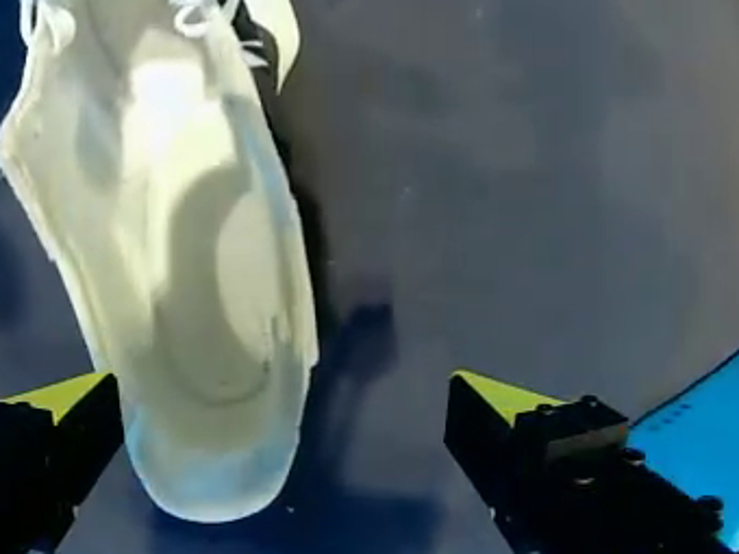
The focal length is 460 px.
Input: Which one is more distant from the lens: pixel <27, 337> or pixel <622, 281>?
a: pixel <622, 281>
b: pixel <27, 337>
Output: a
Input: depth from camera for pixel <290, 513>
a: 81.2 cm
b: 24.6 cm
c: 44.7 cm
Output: b
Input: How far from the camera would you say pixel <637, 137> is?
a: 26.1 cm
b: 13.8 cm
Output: a
